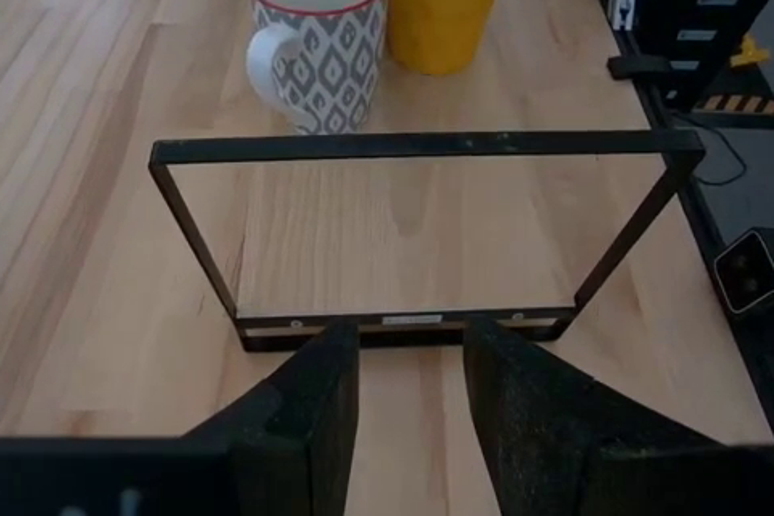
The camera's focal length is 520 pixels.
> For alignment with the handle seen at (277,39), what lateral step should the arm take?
Left by 63 millimetres
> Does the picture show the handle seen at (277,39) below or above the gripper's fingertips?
Above
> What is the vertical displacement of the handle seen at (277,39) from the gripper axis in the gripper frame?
Up by 68 millimetres
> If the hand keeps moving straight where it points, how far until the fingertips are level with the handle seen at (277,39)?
Approximately 212 millimetres
